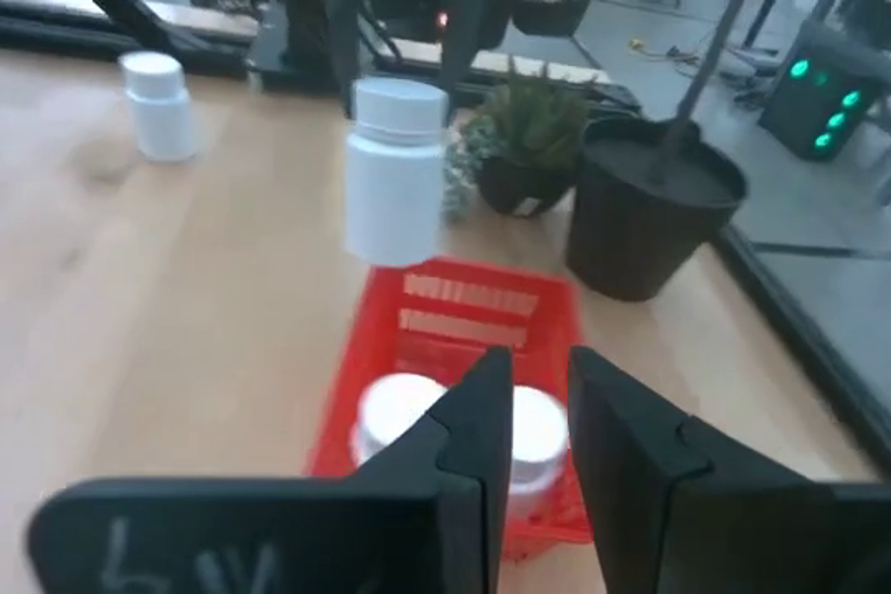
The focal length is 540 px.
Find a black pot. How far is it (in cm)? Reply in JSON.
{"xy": [641, 230], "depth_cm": 35.0}
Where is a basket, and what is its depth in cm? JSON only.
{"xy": [446, 307], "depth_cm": 31.7}
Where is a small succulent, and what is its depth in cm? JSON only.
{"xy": [538, 109], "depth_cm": 38.8}
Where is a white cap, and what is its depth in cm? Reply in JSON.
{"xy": [152, 71], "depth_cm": 37.3}
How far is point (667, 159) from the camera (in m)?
0.365
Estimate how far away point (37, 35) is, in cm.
49.1
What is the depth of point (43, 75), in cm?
47.3
